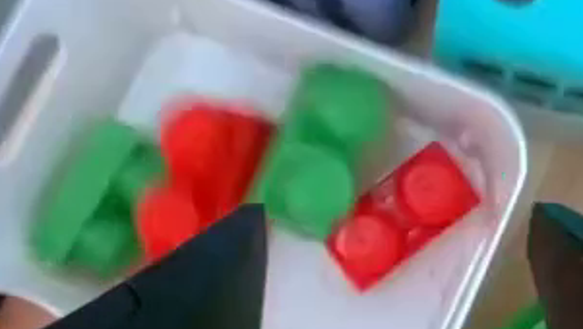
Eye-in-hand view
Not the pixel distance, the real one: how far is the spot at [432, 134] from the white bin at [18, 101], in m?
Approximately 0.172 m
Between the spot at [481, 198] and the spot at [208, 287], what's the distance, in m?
Approximately 0.191 m
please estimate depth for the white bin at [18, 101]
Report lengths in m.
Approximately 0.269 m
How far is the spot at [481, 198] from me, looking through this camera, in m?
Approximately 0.247 m
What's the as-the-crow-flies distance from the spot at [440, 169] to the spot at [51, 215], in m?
Approximately 0.164 m
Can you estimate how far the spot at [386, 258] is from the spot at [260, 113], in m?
Approximately 0.092 m
